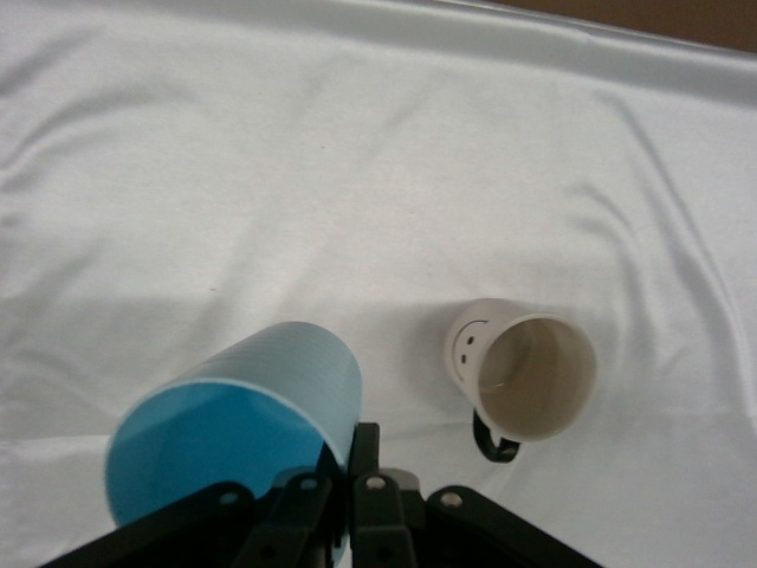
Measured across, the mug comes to 89 millimetres.
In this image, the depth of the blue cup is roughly 203 millimetres.
